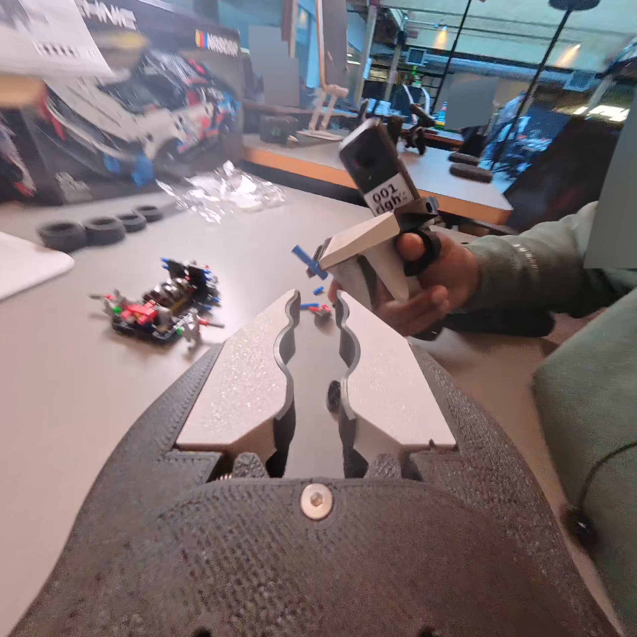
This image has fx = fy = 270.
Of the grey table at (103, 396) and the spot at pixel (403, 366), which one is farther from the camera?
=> grey table at (103, 396)
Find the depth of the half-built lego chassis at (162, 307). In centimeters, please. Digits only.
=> 24.6
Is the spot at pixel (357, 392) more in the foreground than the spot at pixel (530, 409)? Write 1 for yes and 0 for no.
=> 1
